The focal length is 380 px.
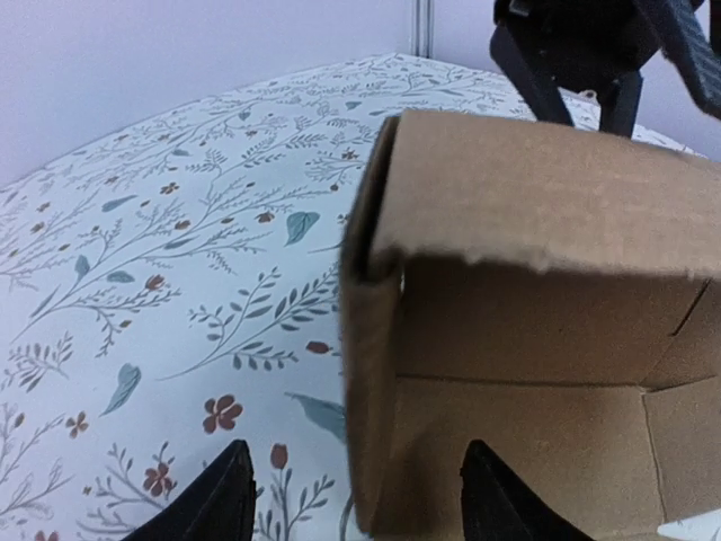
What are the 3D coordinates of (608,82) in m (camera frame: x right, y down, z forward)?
(0.101, -0.073, 0.121)

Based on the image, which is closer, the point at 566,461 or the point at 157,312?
the point at 566,461

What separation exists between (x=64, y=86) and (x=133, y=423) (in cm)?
42.3

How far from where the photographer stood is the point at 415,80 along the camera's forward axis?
0.47 meters

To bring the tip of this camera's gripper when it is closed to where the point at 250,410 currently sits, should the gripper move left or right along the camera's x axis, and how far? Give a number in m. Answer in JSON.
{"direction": "left", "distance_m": 0.041}

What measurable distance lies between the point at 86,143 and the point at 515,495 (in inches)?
20.65

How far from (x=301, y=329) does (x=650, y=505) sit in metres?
0.16

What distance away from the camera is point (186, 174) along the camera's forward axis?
286 mm

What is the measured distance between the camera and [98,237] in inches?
8.87

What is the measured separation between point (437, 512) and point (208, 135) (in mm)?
361

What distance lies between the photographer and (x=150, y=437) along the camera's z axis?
12.3 centimetres

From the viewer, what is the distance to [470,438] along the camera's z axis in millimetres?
122

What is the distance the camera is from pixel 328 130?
33.5 centimetres

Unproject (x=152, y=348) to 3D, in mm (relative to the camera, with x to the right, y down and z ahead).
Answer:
(-93, 38, 155)

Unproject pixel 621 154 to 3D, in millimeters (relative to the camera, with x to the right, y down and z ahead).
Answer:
(48, -20, 57)

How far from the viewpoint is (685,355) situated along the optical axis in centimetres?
11.1

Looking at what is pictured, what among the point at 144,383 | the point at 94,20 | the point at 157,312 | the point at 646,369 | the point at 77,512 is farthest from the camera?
the point at 94,20

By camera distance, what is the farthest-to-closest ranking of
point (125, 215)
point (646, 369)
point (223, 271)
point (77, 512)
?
1. point (125, 215)
2. point (223, 271)
3. point (646, 369)
4. point (77, 512)

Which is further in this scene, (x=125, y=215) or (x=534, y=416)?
(x=125, y=215)

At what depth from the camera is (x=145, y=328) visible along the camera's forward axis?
16.5 cm

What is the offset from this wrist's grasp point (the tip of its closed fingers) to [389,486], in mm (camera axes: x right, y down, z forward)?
(10, 20, 18)

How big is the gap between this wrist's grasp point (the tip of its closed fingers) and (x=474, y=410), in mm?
57

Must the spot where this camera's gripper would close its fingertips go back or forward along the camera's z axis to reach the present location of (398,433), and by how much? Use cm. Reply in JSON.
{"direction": "forward", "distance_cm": 3.3}

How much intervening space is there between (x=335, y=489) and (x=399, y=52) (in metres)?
0.72

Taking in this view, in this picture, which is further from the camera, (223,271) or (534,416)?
(223,271)

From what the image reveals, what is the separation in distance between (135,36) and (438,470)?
0.52 meters

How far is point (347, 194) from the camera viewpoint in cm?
24.7
